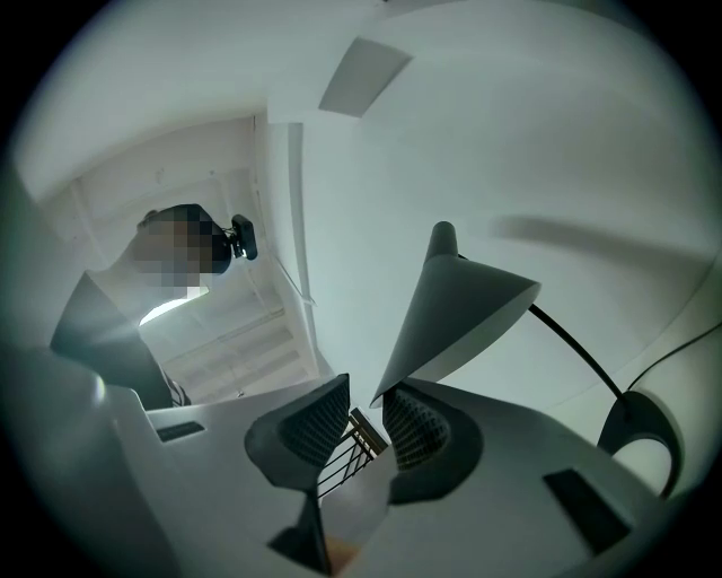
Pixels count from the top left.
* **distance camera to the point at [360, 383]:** 126.2cm
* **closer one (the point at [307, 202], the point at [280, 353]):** the point at [307, 202]
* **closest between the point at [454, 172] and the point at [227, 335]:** the point at [454, 172]
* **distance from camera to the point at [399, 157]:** 34.6cm
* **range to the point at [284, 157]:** 67.9cm
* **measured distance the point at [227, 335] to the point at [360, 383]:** 248.0cm
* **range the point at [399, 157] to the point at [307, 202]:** 61.5cm
